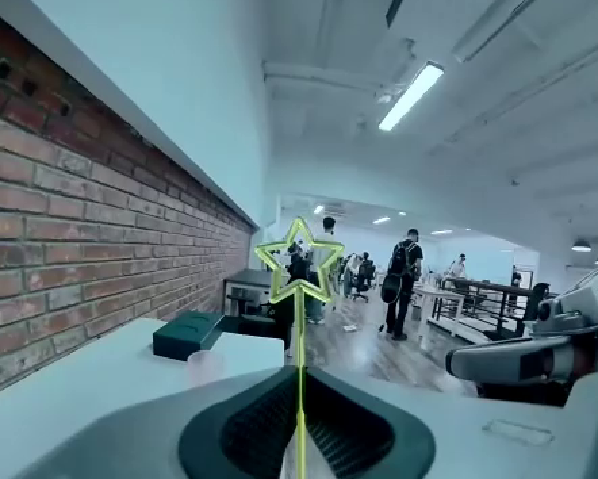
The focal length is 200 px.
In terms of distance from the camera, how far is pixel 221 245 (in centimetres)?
174.4

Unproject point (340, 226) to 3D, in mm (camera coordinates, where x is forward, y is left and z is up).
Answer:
(4607, -933, 301)

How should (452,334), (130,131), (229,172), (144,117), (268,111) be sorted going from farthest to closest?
(452,334)
(268,111)
(229,172)
(130,131)
(144,117)

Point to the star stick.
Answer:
(302, 334)

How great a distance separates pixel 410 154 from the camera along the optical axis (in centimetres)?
337.6

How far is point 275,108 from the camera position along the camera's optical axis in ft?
8.79

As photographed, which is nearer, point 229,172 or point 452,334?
point 229,172

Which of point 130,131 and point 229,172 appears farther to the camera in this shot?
point 229,172

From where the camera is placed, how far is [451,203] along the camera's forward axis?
3.38m

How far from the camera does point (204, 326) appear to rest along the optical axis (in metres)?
0.57

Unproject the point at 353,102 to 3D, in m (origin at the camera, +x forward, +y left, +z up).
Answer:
(2.346, -0.682, 1.744)

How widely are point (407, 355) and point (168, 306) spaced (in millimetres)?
2632

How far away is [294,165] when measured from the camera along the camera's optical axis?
10.905ft

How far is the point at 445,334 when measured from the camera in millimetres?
2890

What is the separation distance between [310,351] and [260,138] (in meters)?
2.47

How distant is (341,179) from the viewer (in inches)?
131.70

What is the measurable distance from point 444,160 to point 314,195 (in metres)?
2.63

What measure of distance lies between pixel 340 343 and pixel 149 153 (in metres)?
2.65
